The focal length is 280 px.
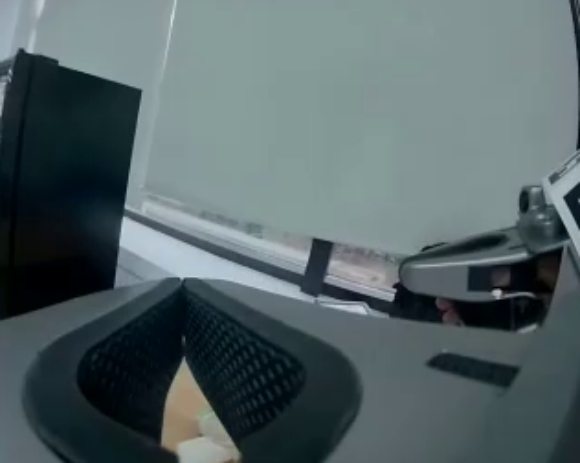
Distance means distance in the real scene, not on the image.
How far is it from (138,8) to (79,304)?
164.9 cm

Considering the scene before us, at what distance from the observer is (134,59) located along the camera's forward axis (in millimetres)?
1068

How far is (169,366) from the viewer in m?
0.104

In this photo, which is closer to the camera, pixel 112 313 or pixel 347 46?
pixel 112 313

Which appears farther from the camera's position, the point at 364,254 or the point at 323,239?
the point at 364,254

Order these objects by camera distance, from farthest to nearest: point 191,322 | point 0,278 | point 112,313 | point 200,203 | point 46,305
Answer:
point 200,203
point 46,305
point 0,278
point 191,322
point 112,313

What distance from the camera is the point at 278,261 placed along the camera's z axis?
127.6cm

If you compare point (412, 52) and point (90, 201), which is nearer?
point (90, 201)

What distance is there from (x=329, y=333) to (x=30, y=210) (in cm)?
69.9

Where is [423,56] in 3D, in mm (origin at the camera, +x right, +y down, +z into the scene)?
(495, -541, 852)

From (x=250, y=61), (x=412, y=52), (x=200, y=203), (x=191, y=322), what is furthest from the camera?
(x=200, y=203)

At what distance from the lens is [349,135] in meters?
0.971

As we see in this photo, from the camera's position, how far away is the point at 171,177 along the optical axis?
1.146 m

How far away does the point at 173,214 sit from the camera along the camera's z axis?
1.380m

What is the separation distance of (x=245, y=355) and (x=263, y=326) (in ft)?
0.037

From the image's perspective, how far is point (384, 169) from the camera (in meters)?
0.981

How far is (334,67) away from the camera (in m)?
0.916

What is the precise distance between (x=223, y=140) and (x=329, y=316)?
1074 mm

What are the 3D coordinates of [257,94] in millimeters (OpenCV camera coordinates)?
(-98, -518, 991)

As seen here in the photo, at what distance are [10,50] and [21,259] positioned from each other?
227.2cm

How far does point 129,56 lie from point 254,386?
1575 mm

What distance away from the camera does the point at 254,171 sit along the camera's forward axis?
1.065 meters

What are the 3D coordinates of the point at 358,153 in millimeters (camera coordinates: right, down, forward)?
(246, -256, 983)
